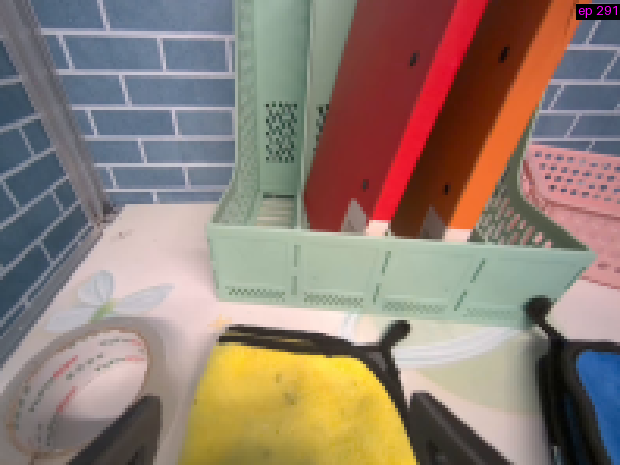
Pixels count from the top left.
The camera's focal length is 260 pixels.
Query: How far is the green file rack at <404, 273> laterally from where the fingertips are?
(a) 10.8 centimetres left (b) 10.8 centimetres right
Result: b
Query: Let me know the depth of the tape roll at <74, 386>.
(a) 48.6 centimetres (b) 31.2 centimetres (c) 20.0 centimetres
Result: c
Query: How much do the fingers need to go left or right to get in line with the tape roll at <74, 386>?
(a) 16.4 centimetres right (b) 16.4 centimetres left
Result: b
